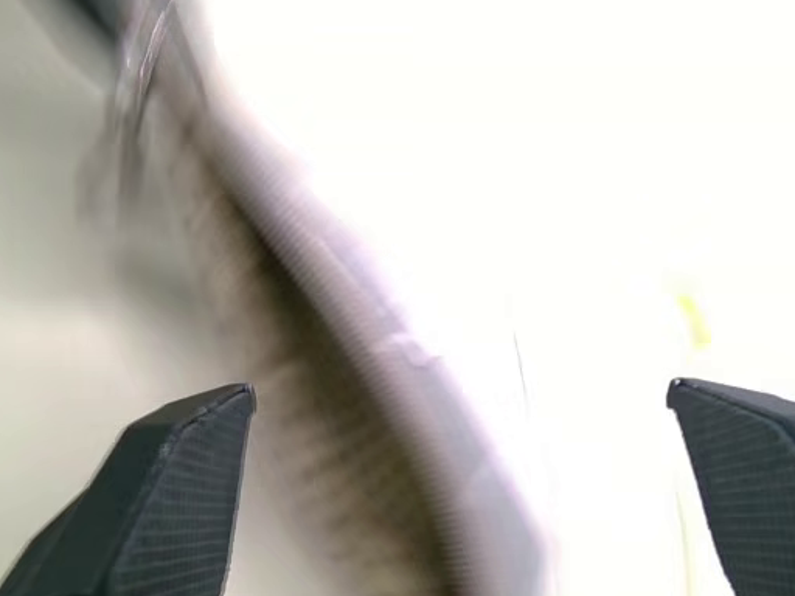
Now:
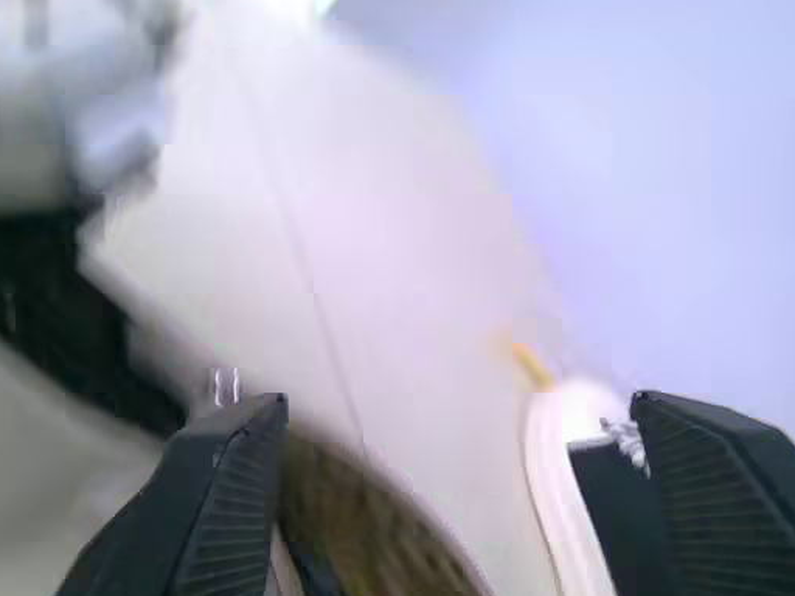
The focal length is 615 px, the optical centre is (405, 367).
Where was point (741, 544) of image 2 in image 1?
on the gripper
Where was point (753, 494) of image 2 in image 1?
on the gripper
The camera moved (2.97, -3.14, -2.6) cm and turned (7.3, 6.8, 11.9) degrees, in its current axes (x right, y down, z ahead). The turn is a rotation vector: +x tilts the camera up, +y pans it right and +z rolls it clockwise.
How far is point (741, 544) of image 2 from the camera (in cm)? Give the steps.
Same point in image 1: it moves with the camera, so can't triangulate
Depth ≈ 7.0 cm
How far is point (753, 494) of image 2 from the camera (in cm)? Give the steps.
Same point in image 1: it moves with the camera, so can't triangulate
Depth ≈ 6.8 cm
